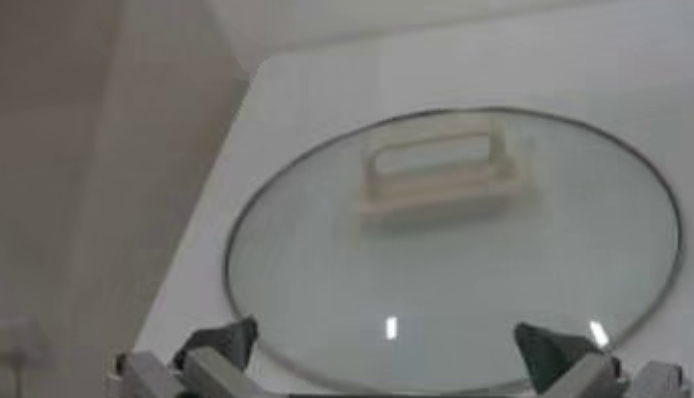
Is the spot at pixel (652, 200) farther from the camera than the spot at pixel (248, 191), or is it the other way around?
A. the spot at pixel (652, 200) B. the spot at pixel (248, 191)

B. the spot at pixel (248, 191)

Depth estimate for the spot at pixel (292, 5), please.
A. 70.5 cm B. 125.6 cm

A. 70.5 cm

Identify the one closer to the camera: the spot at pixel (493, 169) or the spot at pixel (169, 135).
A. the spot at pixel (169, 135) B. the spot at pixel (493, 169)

B. the spot at pixel (493, 169)

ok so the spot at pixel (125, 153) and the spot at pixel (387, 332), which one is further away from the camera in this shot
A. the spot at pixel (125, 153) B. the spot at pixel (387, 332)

A. the spot at pixel (125, 153)

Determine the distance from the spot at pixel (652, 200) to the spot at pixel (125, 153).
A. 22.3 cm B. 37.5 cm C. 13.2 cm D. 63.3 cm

D. 63.3 cm

